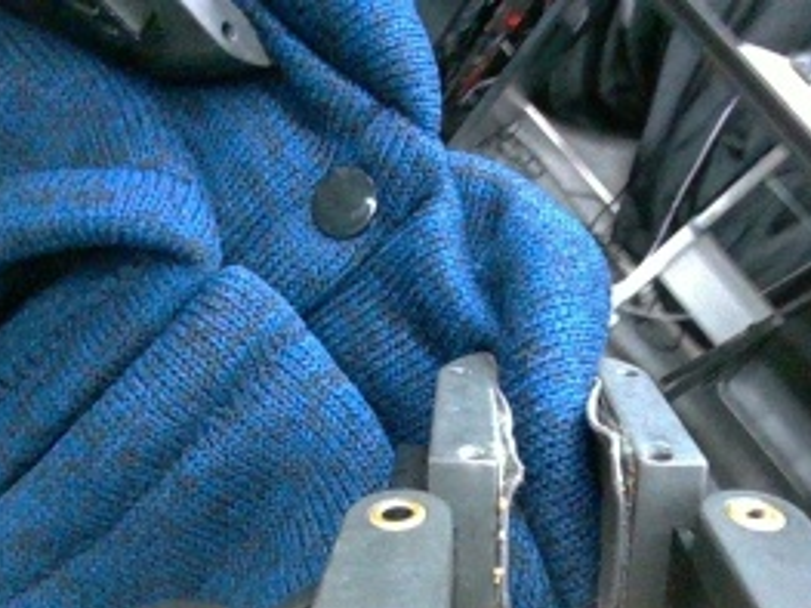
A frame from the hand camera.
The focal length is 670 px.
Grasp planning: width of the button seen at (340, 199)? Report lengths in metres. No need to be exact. 0.01 m
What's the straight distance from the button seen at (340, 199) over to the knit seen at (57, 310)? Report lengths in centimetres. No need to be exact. 5 cm
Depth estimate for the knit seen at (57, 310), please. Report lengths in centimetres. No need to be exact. 11 cm
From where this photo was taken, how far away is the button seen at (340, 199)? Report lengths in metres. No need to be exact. 0.11 m
